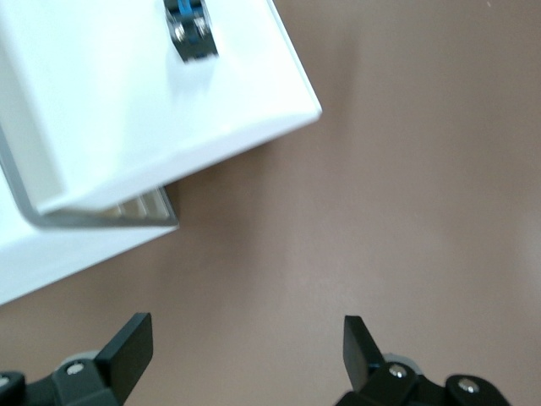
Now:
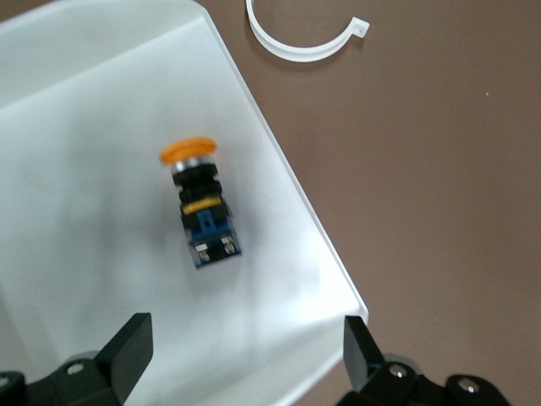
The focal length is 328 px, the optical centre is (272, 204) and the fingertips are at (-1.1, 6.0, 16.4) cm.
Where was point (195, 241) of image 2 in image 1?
[173, 17]
